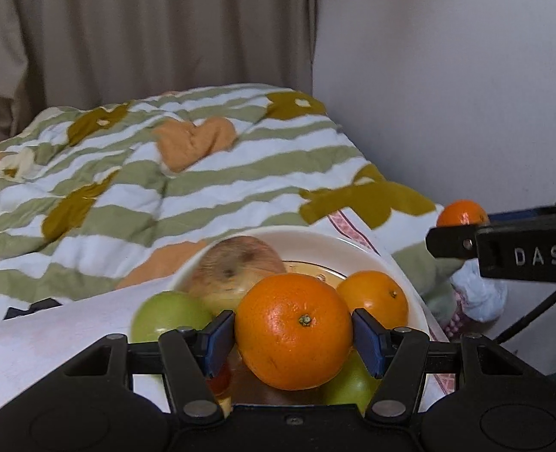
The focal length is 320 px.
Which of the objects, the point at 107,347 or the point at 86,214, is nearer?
the point at 107,347

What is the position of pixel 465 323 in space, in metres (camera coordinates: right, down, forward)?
(0.438, 0.226, 0.637)

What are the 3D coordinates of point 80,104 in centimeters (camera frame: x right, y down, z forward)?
(-79.9, -49.9, 105.5)

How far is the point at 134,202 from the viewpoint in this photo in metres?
0.580

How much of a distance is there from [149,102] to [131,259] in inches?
27.68

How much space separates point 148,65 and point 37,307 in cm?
103.1

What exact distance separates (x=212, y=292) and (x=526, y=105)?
0.631 metres

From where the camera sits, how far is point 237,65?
1.225 metres

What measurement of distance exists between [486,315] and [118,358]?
0.715 m

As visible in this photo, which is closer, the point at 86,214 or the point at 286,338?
the point at 286,338

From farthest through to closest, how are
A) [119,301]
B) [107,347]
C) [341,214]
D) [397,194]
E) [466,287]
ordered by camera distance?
[466,287]
[397,194]
[341,214]
[119,301]
[107,347]

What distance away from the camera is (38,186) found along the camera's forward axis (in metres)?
0.663

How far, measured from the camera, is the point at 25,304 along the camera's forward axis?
414mm

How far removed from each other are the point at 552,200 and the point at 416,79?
448mm

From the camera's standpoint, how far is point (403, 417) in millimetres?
55

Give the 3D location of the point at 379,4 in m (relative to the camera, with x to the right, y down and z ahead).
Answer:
(0.274, -0.632, 0.719)

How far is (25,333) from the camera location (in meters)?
0.224

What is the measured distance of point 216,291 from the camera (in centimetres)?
20.0

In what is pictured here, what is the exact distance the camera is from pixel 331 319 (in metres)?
0.128

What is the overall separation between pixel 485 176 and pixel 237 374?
2.180ft

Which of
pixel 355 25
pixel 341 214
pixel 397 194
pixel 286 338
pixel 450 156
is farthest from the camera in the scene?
pixel 355 25

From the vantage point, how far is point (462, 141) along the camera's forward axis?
2.075 ft

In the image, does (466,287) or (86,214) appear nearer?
(86,214)
